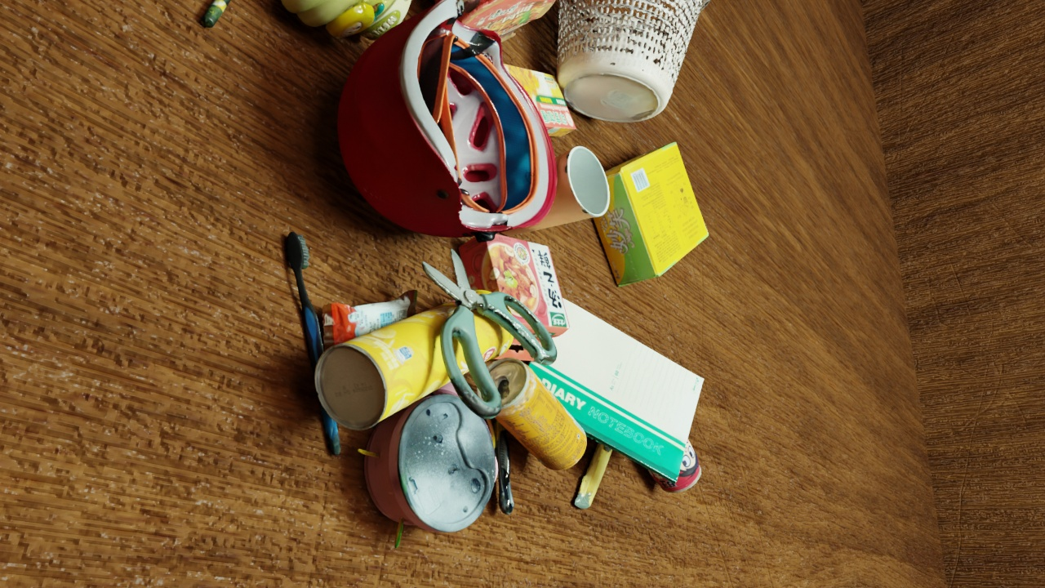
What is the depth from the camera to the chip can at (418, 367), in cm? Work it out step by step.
Opposite edges: (325, 411), (489, 321)
True size across the line of sight ≈ 16.5 cm
Size in pixels = √((489 − 325)² + (411 − 321)²) = 187 px
Focal length ≈ 750 px
Distance = focal length × true size / size in pixels = 750 × 16.5 / 187 = 66.2 cm
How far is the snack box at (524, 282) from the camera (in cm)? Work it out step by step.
Opposite edges: (457, 248), (566, 315)
True size across the line of sight ≈ 13.8 cm
Size in pixels = √((566 − 457)² + (315 − 248)²) = 128 px
Distance = focal length × true size / size in pixels = 750 × 13.8 / 128 = 80.9 cm
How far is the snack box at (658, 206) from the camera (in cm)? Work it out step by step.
Opposite edges: (623, 162), (663, 274)
True size across the line of sight ≈ 17.2 cm
Size in pixels = √((663 − 623)² + (274 − 162)²) = 119 px
Distance = focal length × true size / size in pixels = 750 × 17.2 / 119 = 108.4 cm
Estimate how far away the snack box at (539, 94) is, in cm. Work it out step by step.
Opposite edges: (515, 65), (560, 136)
True size across the line of sight ≈ 10.3 cm
Size in pixels = √((560 − 515)² + (136 − 65)²) = 84 px
Distance = focal length × true size / size in pixels = 750 × 10.3 / 84 = 92.0 cm
